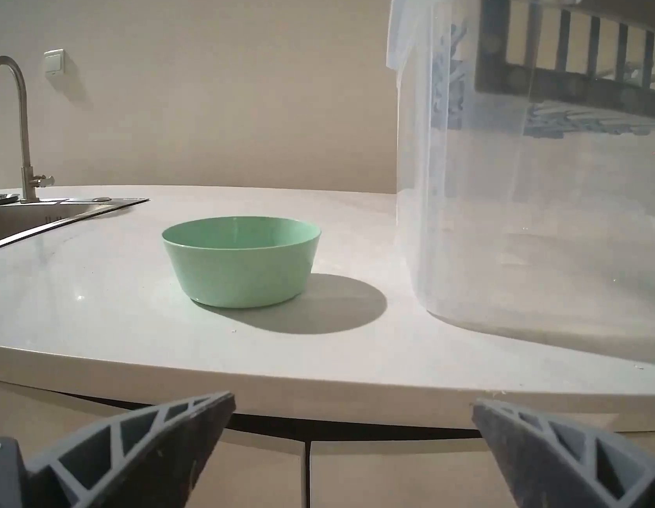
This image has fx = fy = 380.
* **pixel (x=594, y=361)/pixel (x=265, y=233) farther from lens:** Pixel (x=265, y=233)
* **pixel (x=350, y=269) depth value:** 367 mm
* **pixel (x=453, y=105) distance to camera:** 200 mm
